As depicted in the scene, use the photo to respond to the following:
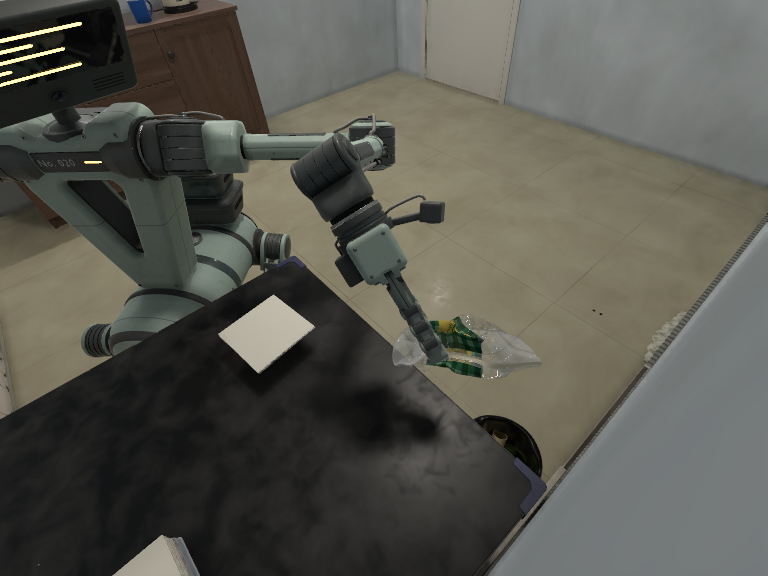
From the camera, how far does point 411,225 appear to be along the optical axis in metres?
1.983

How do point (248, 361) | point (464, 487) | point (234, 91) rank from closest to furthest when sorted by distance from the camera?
1. point (464, 487)
2. point (248, 361)
3. point (234, 91)

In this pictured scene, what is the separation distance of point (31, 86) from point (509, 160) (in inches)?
88.67

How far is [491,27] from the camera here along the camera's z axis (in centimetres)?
270.7

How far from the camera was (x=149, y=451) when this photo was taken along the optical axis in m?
0.529

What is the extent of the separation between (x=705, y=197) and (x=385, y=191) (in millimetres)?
1668

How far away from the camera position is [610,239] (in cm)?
181.7

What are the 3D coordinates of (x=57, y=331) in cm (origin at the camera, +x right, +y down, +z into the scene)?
(-138.4, 18.4, 163.6)

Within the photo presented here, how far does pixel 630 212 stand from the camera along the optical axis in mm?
1946

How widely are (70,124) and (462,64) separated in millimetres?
2996

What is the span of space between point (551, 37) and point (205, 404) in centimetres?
288.3

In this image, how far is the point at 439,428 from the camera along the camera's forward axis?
1.727 ft

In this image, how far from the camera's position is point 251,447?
524 millimetres

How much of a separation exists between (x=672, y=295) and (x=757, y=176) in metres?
1.097

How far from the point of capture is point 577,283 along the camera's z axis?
5.382 feet

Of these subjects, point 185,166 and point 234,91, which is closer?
point 185,166

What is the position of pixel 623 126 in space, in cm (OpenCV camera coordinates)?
(148.0, -99.8, 238.4)

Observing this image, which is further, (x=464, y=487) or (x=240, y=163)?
(x=240, y=163)

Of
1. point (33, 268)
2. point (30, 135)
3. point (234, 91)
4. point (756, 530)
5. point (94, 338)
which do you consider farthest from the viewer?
point (234, 91)

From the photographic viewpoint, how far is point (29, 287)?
1838mm

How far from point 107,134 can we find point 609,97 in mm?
2667

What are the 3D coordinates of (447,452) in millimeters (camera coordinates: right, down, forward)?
(83, 215, 504)

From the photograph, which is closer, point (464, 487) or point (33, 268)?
point (464, 487)
